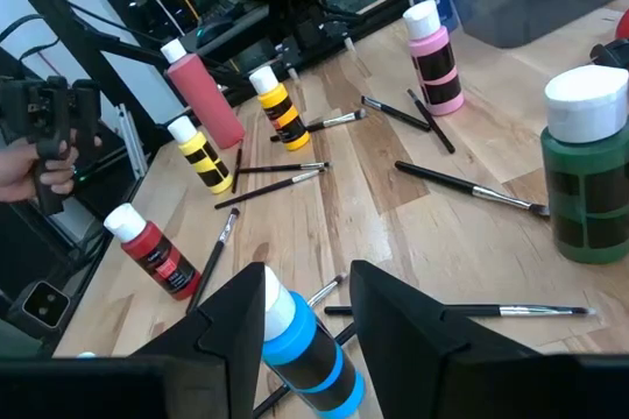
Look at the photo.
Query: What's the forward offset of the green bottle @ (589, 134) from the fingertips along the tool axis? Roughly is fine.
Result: Approx. 6cm
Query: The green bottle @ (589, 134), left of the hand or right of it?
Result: Right
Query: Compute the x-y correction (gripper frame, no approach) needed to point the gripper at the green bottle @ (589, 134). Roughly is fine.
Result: 12cm right; 3cm up
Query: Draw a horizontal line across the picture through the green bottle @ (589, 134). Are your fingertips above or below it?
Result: Below
